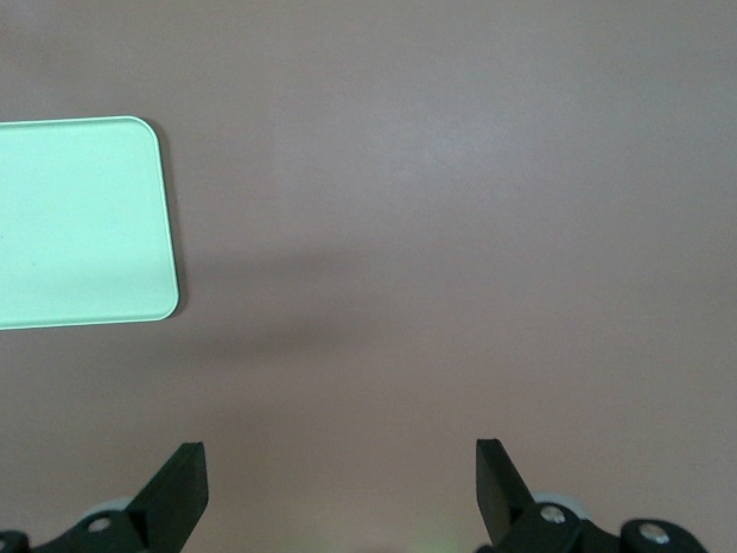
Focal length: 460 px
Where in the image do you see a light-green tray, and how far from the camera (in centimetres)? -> (74, 220), 60.3 cm
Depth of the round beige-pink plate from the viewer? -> no round beige-pink plate visible
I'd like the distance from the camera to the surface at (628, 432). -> ~67.1 cm
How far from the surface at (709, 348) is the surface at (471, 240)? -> ~38.2 cm
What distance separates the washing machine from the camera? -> not in frame
